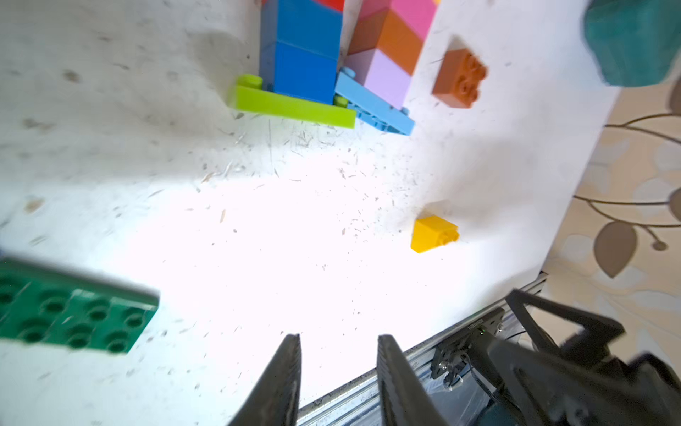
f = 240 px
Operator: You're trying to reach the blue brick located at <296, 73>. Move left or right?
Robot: I'm going with left.
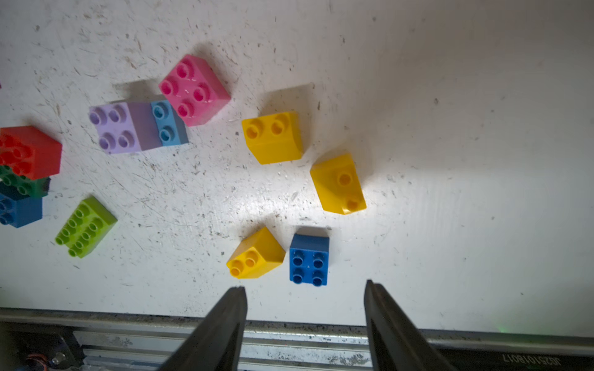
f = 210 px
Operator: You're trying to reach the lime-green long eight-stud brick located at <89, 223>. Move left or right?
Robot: I'm going with left.
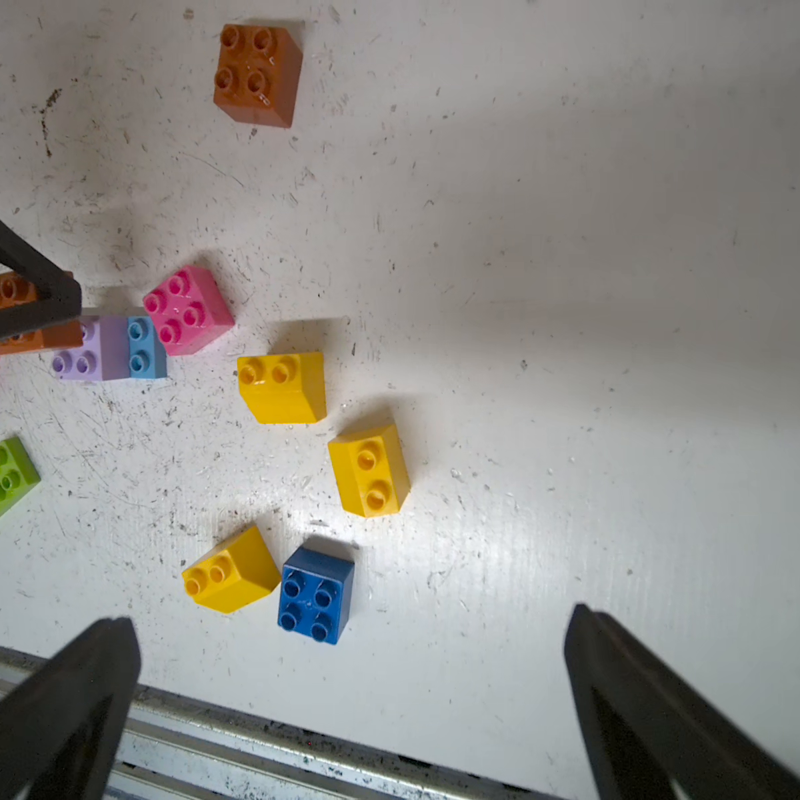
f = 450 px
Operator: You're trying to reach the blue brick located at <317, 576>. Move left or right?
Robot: I'm going with left.
